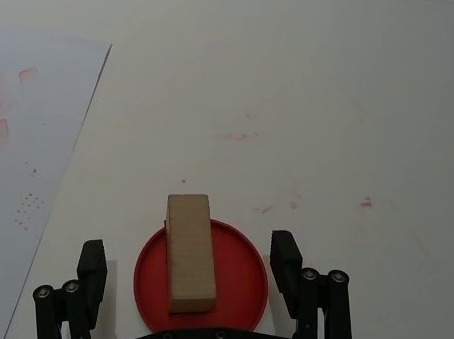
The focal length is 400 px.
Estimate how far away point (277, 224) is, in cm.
22.6
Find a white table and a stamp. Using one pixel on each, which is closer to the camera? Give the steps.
White table: pixel (339, 56), depth ≈ 28.0 cm
Stamp: pixel (188, 252), depth ≈ 18.3 cm
Comparison: 18.3 < 28.0
Closer: stamp
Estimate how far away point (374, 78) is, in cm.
27.2
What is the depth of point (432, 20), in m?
0.296
